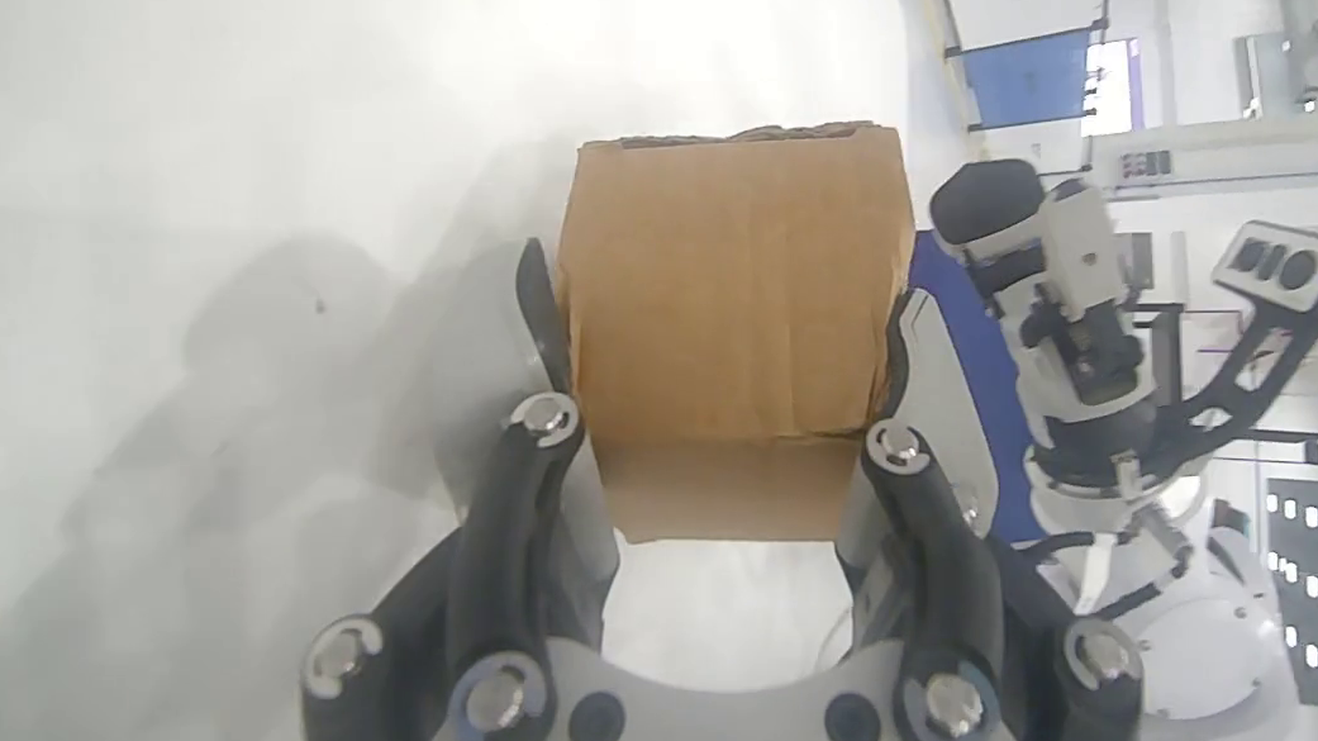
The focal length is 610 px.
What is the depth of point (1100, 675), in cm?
6.8
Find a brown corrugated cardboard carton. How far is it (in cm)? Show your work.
Pixel: (732, 283)
Opposite edges: (734, 138), (736, 537)
Size in pixels = sqrt((736 - 734)^2 + (537 - 138)^2) = 399 px
Actual size: about 8.8 cm
Depth = focal length * actual size / size in pixels = 610 * 8.8 / 399 = 13.5 cm
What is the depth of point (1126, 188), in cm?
579.9
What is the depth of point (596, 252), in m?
0.125
